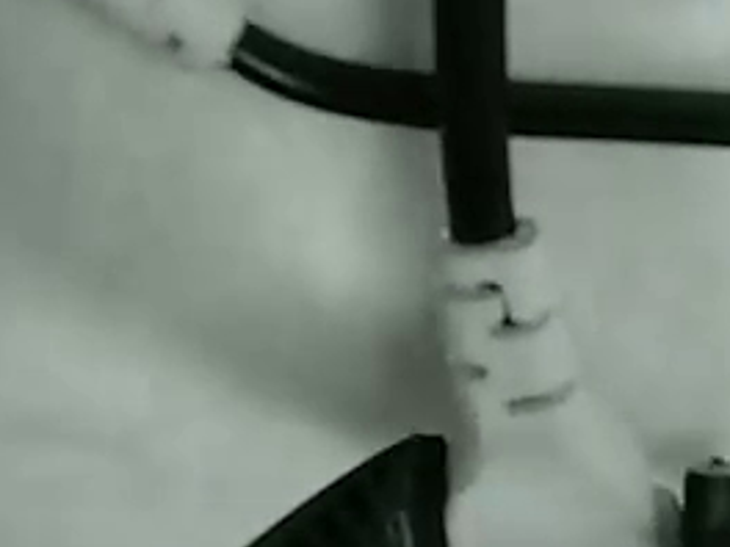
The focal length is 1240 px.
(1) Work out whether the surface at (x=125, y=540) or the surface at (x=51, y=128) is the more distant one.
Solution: The surface at (x=125, y=540) is deeper.
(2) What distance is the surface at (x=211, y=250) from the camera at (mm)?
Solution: Approximately 118 millimetres.
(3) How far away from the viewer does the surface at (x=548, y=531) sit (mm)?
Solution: Depth: 117 millimetres.
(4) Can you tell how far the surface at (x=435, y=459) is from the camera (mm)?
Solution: Roughly 122 millimetres.
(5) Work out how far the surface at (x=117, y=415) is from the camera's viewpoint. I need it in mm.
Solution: Maybe 130 millimetres.
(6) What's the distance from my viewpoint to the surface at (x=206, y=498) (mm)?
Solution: 134 millimetres.
